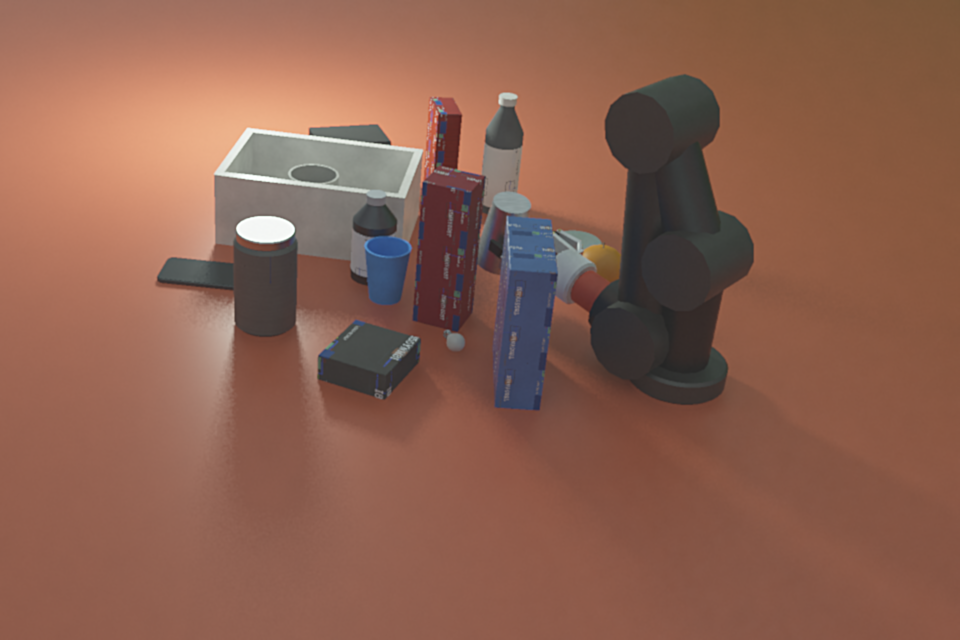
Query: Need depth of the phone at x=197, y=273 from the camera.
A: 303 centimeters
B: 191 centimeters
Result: B
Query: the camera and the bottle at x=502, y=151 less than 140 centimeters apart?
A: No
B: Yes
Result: A
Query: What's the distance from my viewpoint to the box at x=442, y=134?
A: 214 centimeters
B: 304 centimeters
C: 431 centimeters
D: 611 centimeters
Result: A
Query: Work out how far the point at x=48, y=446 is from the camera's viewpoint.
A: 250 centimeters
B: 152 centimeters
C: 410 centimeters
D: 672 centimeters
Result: B
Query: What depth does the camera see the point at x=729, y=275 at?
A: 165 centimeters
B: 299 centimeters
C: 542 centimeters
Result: A
